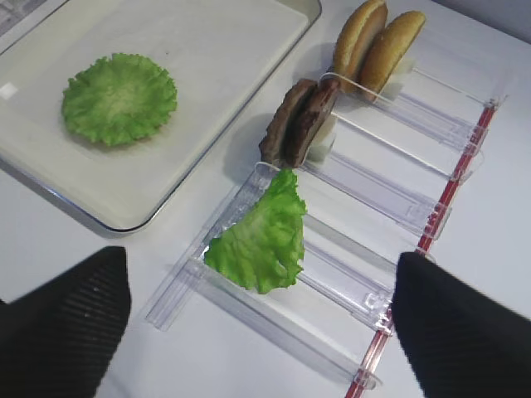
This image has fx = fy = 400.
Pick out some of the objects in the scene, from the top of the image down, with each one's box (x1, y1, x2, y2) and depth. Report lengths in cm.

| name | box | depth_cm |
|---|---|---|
| white tray | [0, 0, 320, 231] | 47.5 |
| green lettuce leaf | [61, 53, 177, 146] | 42.0 |
| brown burger patty | [259, 79, 318, 166] | 34.3 |
| brown burger patty | [283, 79, 340, 168] | 34.0 |
| green lettuce leaf | [204, 169, 307, 294] | 32.0 |

